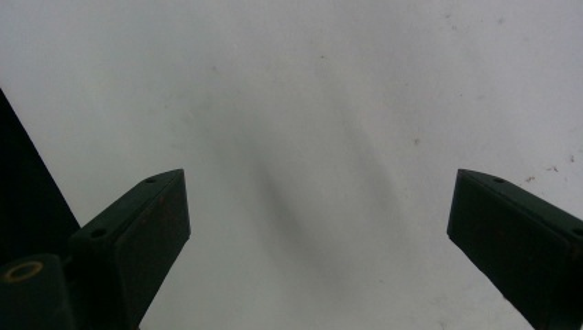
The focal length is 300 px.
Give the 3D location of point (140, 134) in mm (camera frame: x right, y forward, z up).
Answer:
(-73, 144, 15)

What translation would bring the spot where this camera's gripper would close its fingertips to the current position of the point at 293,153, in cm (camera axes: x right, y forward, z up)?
(-0.8, 3.1, 1.2)

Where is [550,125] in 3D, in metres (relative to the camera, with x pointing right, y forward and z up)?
(0.122, 0.139, 0.018)

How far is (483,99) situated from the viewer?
0.139 metres

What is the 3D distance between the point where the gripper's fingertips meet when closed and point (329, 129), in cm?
3.9

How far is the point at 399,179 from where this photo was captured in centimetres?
14.4

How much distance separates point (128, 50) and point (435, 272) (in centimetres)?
18.3

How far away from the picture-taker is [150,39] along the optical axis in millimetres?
139

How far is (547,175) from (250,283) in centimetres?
15.4

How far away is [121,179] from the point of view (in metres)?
0.147

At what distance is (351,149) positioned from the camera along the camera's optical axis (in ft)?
0.469

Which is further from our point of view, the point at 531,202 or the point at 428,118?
the point at 428,118

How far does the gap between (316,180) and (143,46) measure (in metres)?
0.104

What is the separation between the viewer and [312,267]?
0.489ft

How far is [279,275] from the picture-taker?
150 mm

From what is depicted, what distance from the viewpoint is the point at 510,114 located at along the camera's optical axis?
0.457ft

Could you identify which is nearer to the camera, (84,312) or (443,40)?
(84,312)

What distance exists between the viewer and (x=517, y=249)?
0.071m

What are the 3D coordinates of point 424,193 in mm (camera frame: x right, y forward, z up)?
(64, 144, -14)

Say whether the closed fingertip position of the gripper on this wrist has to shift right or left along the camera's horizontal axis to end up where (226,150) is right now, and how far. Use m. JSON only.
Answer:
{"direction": "left", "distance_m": 0.040}

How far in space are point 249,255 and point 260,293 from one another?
0.069 ft

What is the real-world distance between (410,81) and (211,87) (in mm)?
94

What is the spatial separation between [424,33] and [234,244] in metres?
0.135

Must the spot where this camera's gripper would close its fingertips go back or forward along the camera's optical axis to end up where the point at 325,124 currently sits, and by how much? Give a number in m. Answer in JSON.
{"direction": "forward", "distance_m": 0.030}
